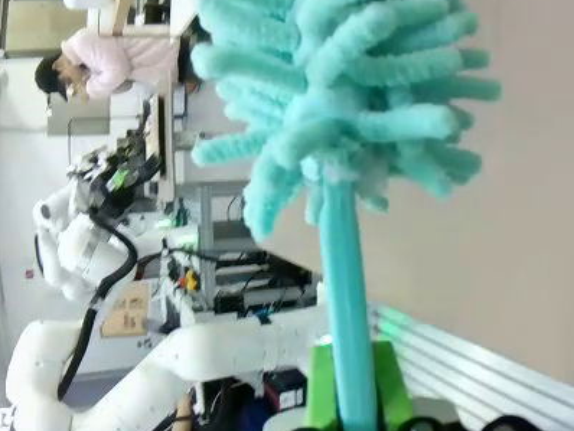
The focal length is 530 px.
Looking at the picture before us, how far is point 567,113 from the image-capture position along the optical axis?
0.431 m

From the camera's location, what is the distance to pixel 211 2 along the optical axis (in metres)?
0.121

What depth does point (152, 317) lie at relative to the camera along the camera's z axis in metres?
3.237

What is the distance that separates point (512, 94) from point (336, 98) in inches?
18.45

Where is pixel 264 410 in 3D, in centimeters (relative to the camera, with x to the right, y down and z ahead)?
(-12.1, 95.3, 246.3)

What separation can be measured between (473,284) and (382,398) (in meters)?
0.533

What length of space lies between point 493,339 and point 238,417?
2.190 meters

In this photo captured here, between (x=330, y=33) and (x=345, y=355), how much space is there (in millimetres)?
72

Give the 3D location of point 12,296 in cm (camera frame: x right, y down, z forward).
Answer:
(-332.6, 94.6, 571.2)

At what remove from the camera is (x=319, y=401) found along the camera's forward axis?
0.380 ft

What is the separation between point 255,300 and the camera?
7.988 ft

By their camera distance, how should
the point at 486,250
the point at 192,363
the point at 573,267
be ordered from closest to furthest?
the point at 573,267 → the point at 486,250 → the point at 192,363

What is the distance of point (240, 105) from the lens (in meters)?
0.130

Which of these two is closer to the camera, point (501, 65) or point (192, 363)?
point (501, 65)

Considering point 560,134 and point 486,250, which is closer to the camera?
point 560,134

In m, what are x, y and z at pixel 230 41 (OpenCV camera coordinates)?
(-0.014, -0.043, 0.124)

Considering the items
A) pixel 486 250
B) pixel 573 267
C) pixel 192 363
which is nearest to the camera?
pixel 573 267

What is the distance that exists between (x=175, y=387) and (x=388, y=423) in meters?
0.931

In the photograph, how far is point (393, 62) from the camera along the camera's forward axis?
0.359 ft

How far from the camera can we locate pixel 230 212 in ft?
9.134

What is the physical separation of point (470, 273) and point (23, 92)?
6.111 m

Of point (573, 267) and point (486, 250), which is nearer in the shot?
point (573, 267)

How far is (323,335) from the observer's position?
1.046m
